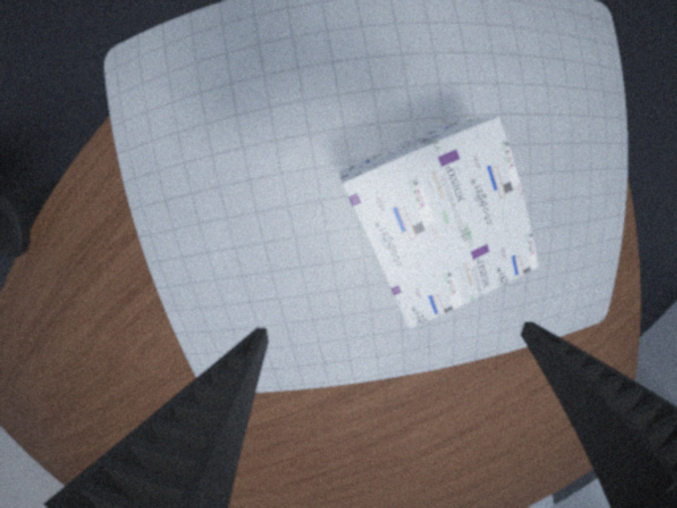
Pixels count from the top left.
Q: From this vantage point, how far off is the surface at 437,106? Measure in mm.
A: 251
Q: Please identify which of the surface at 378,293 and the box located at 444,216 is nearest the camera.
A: box located at 444,216
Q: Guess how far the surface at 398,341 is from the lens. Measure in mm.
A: 336
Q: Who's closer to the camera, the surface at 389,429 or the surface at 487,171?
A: surface at 487,171
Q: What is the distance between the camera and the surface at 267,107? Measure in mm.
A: 250
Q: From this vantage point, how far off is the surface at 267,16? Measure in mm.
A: 220
